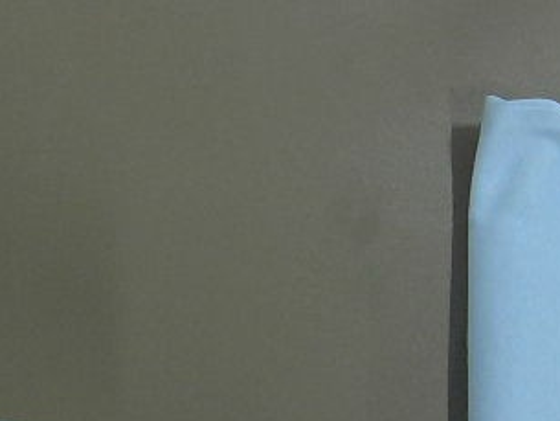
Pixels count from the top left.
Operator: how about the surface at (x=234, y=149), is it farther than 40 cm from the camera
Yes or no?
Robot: No
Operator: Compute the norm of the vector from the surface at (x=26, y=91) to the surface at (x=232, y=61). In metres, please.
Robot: About 0.075 m
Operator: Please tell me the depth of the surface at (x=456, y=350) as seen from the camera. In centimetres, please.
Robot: About 29.9 cm
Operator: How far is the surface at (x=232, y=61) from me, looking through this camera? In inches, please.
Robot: About 12.3 in
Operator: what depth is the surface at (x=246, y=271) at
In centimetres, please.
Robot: About 28.9 cm
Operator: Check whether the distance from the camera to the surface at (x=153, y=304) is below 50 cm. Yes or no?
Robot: Yes
